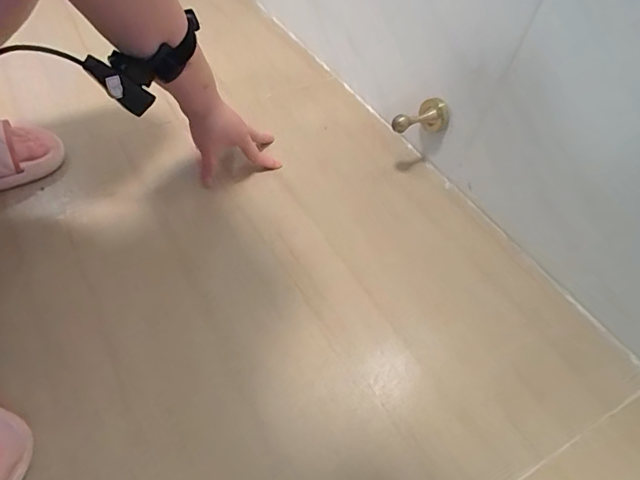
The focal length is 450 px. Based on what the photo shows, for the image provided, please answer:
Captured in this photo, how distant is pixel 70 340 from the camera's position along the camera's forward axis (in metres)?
0.44

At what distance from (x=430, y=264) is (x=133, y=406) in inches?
14.44

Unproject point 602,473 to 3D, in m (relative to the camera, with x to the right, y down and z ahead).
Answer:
(0.252, 0.210, 0.437)

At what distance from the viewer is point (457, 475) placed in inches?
16.41

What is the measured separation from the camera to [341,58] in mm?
732

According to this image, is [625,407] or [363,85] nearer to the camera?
[625,407]

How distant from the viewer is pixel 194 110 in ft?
1.64

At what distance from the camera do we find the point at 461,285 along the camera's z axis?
0.55 metres

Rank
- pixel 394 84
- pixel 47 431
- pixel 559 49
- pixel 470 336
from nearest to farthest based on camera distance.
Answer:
pixel 47 431 → pixel 559 49 → pixel 470 336 → pixel 394 84

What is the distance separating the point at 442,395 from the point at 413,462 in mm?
72

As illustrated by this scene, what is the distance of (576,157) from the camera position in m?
0.47

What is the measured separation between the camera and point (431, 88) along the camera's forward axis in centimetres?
59.7

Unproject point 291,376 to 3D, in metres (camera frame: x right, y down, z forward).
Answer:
(-0.030, 0.136, 0.449)

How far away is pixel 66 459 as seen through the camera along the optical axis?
0.37m

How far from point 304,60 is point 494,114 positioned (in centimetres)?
39.6

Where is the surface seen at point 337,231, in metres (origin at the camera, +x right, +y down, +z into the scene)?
(0.020, -0.011, 0.569)

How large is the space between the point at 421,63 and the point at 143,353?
1.606 ft

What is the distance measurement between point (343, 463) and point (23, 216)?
0.47 metres

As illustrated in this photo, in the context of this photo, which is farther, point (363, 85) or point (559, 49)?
point (363, 85)

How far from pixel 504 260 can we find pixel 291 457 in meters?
0.35

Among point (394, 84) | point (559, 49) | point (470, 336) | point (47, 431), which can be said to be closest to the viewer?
point (47, 431)

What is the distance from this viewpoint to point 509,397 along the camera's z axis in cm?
46.4

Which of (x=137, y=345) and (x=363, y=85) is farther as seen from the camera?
(x=363, y=85)
